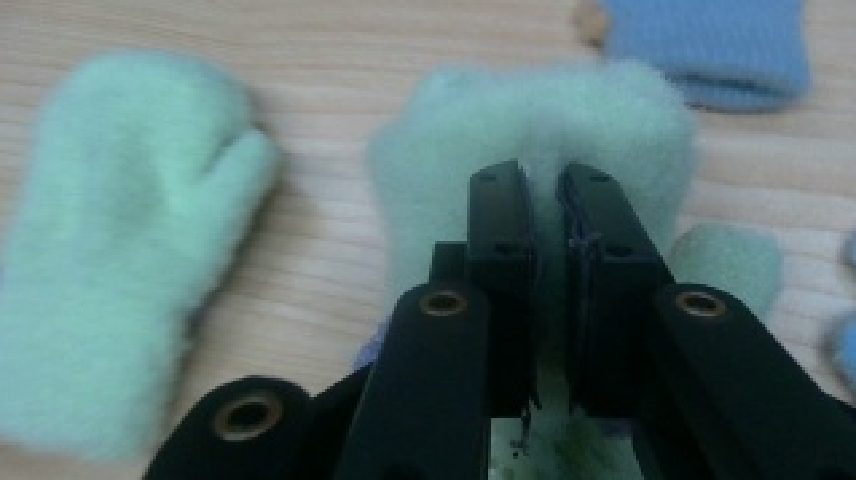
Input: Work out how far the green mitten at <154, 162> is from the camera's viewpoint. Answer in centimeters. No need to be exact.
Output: 16
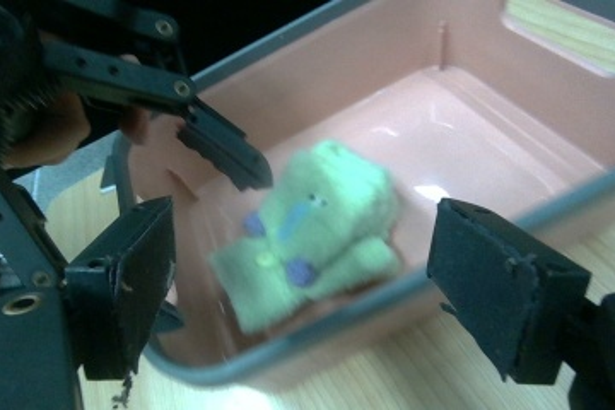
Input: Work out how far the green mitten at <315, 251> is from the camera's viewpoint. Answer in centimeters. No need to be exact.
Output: 20
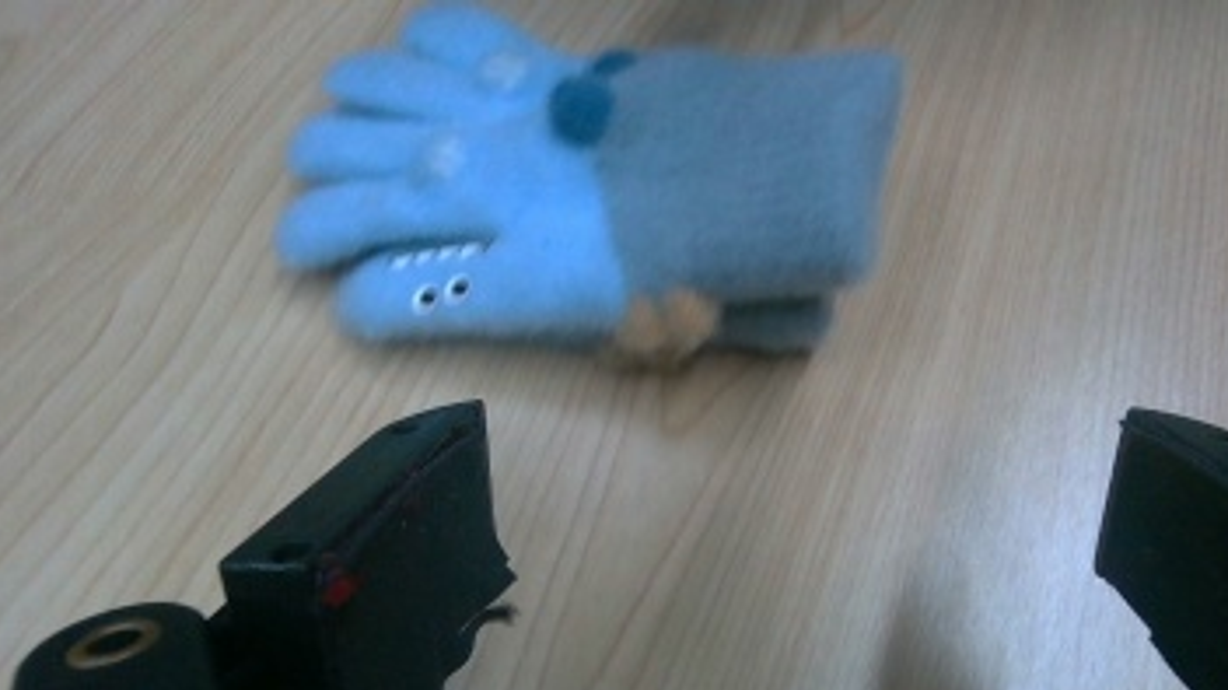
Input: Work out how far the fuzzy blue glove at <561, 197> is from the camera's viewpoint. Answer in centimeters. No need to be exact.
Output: 15
